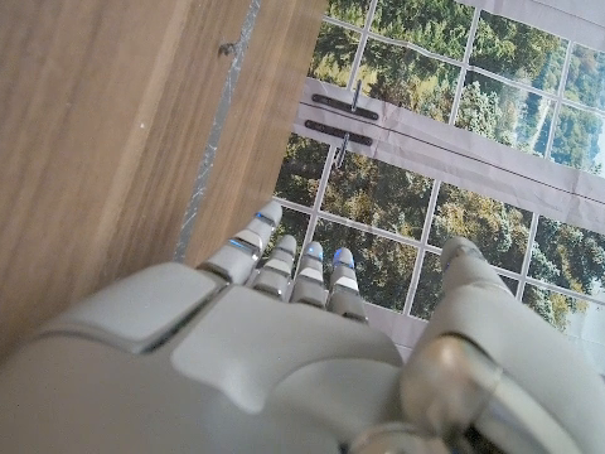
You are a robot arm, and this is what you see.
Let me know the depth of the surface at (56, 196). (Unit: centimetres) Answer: ~13.1 centimetres.
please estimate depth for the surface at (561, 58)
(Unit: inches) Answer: ~19.1 inches.
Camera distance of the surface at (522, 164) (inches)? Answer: ~18.6 inches.
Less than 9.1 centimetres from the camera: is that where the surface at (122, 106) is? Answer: No.
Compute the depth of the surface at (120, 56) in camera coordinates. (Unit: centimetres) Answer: ~14.2 centimetres.
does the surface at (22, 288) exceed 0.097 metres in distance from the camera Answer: Yes.
